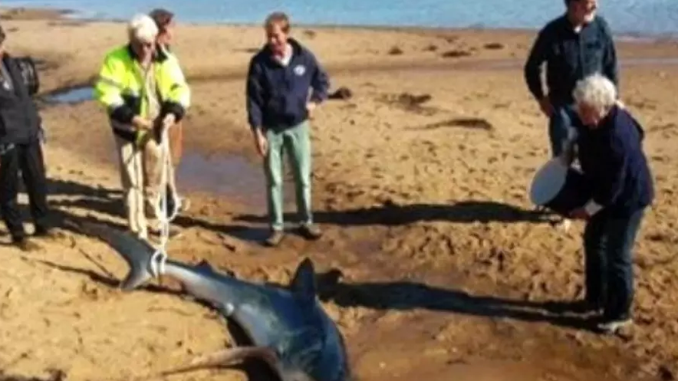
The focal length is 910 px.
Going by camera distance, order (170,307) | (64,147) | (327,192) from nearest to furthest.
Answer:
(170,307)
(327,192)
(64,147)

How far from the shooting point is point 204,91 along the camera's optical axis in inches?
715

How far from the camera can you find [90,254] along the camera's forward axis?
798 centimetres

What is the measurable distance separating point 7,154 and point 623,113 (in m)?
4.85

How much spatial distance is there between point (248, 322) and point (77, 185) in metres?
5.06

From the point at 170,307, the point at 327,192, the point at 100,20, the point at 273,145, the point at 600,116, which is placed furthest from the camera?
the point at 100,20

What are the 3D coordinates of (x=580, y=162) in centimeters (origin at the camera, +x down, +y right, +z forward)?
(-19, 160, 608)

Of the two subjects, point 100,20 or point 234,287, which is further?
point 100,20

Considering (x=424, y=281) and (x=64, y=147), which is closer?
(x=424, y=281)

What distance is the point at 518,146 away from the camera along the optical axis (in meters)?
11.6

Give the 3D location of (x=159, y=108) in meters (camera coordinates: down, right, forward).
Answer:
(-0.68, -1.49, 7.57)

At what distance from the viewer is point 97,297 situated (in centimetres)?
695

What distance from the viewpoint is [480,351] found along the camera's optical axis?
20.3 ft

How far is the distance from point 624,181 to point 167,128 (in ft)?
12.2

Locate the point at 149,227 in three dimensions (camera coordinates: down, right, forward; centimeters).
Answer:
(35, -179, 862)

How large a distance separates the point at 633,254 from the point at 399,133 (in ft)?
18.8

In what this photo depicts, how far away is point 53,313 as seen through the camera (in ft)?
21.6

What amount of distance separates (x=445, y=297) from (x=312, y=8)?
5227 centimetres

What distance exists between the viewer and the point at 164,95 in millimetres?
7515

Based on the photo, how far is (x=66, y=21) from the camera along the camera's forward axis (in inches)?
2012

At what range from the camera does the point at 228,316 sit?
6522 mm

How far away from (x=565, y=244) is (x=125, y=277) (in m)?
3.70

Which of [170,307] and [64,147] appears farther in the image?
[64,147]
